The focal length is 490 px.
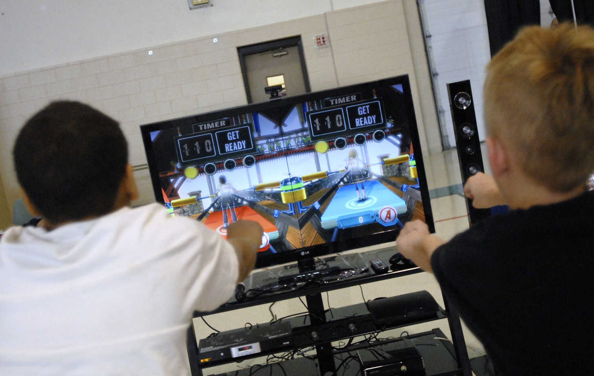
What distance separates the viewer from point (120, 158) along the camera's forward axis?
36.0 inches

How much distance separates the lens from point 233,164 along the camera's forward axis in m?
2.29

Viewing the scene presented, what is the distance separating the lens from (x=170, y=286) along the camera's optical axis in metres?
0.83

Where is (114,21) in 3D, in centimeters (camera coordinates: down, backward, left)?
(-246, -730, 269)

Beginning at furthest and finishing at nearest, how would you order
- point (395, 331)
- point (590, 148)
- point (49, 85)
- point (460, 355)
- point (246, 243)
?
point (49, 85) > point (395, 331) > point (460, 355) > point (246, 243) > point (590, 148)

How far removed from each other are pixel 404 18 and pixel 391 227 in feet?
19.5

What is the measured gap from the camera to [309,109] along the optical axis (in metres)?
2.25

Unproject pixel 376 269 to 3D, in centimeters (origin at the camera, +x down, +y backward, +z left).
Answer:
(35, -213, -34)

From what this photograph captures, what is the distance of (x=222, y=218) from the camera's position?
2.34 metres

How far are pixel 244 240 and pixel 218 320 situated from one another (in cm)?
235

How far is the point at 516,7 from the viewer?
604 centimetres

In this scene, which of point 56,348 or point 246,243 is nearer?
point 56,348

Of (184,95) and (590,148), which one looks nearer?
(590,148)

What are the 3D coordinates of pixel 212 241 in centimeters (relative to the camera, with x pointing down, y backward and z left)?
(10, -92, 16)

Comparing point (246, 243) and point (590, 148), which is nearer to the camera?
point (590, 148)

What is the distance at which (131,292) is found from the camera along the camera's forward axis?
80 centimetres

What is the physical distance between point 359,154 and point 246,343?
975mm

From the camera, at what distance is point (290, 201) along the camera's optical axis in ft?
7.52

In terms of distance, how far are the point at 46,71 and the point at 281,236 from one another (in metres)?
6.46

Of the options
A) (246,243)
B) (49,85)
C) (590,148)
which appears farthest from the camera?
(49,85)

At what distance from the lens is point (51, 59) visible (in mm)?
7332

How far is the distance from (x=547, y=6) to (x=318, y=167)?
695 cm

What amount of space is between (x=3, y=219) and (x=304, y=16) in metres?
5.35
